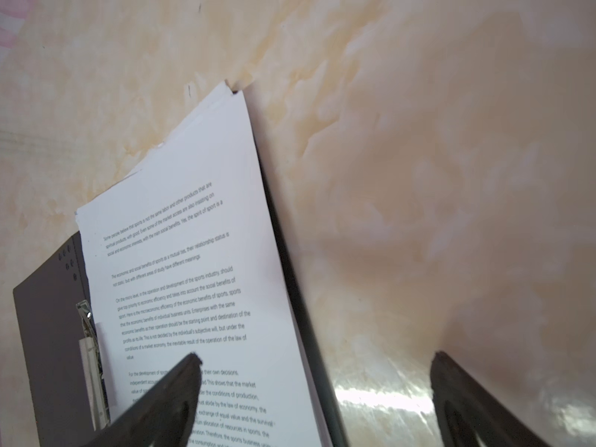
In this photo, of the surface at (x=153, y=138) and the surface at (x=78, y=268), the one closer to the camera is the surface at (x=153, y=138).
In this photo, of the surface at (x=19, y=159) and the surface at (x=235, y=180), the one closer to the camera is the surface at (x=235, y=180).
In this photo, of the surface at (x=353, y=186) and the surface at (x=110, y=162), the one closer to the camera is the surface at (x=353, y=186).
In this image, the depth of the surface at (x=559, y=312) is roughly 0.08m.
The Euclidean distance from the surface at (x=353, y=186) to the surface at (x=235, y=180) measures 0.07m.
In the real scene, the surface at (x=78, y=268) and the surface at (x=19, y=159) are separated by 0.22m, point to point.
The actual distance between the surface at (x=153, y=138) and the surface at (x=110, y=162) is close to 0.07m.
